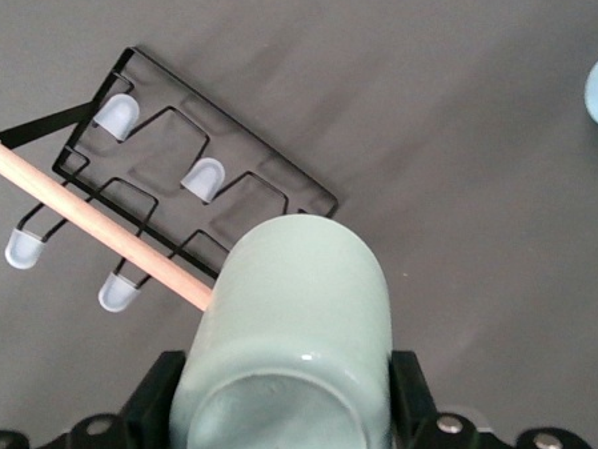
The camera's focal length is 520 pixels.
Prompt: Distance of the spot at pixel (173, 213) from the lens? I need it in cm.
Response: 48 centimetres

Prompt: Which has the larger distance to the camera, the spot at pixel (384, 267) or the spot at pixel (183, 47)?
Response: The spot at pixel (384, 267)

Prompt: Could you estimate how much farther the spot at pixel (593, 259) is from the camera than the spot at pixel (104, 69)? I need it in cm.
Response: 7 centimetres

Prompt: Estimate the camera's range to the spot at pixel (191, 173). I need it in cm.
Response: 46 centimetres

